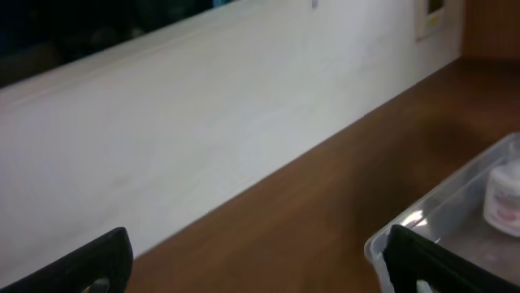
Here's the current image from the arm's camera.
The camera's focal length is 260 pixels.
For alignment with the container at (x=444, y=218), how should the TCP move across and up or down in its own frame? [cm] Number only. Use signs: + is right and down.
(+27.4, +19.3)

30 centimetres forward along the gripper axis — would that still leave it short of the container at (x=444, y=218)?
no

